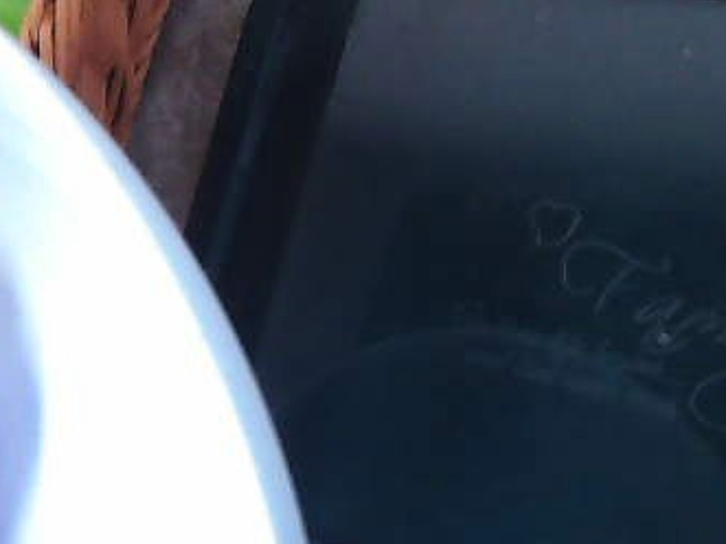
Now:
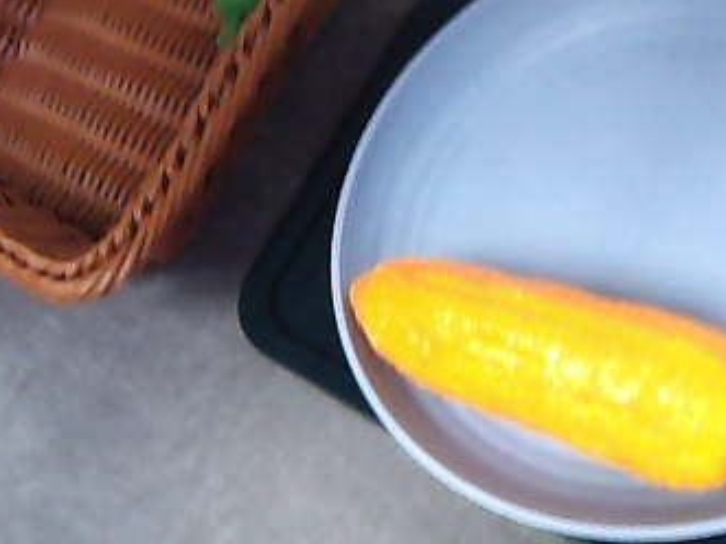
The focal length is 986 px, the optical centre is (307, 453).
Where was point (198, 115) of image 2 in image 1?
out of view
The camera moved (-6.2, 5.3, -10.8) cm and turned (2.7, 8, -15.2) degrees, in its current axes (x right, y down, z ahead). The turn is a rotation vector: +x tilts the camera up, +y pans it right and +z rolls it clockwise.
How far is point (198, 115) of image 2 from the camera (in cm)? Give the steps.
Match in image 1: out of view, so can't triangulate
Depth by eye ≈ 34.1 cm
